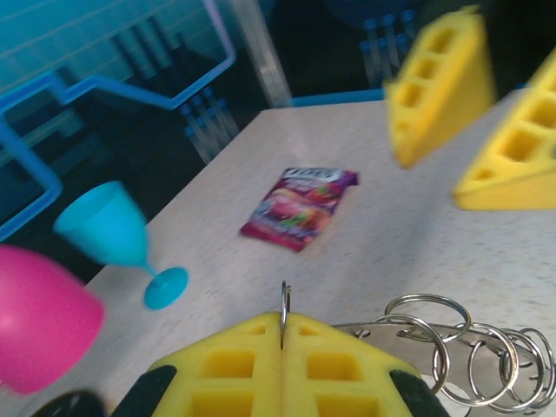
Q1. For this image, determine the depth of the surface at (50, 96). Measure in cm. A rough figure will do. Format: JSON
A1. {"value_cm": 51}

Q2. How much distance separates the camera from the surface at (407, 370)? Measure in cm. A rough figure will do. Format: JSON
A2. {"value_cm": 6}

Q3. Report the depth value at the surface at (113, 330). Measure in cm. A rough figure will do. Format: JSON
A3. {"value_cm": 47}

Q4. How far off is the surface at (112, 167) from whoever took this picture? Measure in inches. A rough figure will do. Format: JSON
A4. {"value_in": 23}

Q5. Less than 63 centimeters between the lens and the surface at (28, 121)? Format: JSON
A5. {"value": true}

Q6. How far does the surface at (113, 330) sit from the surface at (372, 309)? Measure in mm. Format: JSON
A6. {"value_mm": 353}

